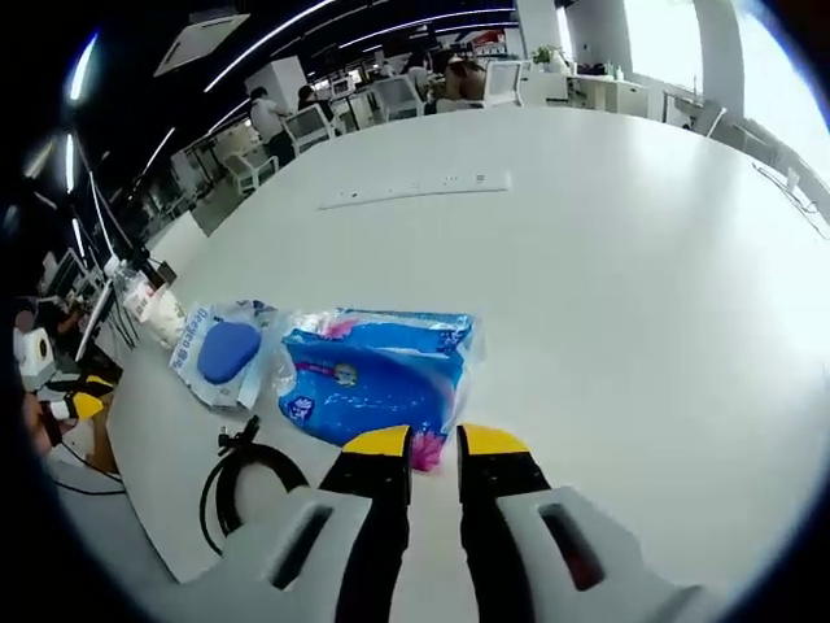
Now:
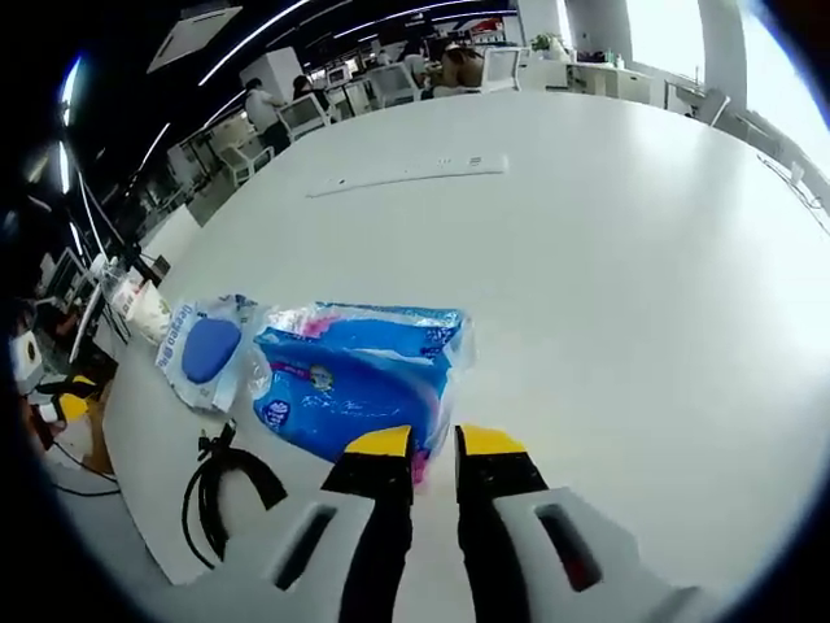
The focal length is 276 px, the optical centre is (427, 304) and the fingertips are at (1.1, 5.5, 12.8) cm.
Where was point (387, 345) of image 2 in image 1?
[407, 345]
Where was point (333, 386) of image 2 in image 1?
[357, 382]
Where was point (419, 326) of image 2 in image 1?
[433, 329]
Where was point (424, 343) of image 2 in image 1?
[439, 343]
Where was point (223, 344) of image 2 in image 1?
[243, 346]
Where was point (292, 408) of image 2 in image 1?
[316, 404]
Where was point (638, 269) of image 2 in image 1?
[633, 278]
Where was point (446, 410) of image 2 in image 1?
[461, 401]
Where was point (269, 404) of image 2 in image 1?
[293, 400]
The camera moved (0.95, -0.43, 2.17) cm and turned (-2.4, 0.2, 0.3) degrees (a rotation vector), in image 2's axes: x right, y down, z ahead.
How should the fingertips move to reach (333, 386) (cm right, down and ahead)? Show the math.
Same point in image 1: (357, 382)
Lens distortion: too large to triangulate
Depth ≈ 15.2 cm
Right of the camera ≈ -5.5 cm
Down from the camera ≈ 4.9 cm
From the fingertips = (right, down, depth) − fingertips = (-5.5, 4.9, 15.2) − (1.1, 5.5, 12.8) = (-6.6, -0.6, 2.4) cm
Would closing now pinch that exact spot? no
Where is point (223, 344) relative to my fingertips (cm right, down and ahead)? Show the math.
Same point in image 1: (243, 346)
Lens distortion: too large to triangulate
Depth ≈ 20.6 cm
Right of the camera ≈ -19.3 cm
Down from the camera ≈ 3.8 cm
From the fingertips = (right, down, depth) − fingertips = (-19.3, 3.8, 20.6) − (1.1, 5.5, 12.8) = (-20.4, -1.7, 7.8) cm
Would closing now pinch that exact spot? no
